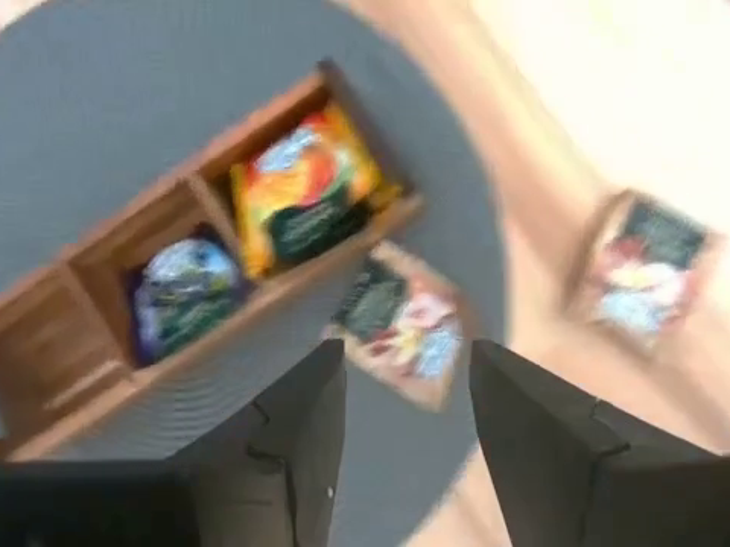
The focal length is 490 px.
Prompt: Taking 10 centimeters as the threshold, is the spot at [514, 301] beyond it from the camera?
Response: yes

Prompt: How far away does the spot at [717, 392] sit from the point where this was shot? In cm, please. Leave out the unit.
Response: 25.9

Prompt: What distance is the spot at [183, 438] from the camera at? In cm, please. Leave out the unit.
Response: 27.8

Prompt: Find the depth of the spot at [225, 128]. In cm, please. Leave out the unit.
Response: 27.9

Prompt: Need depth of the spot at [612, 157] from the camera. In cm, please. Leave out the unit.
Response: 26.6

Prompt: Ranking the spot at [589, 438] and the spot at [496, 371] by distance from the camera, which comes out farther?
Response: spot at [496, 371]

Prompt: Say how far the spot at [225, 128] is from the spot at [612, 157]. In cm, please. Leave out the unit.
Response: 21.4

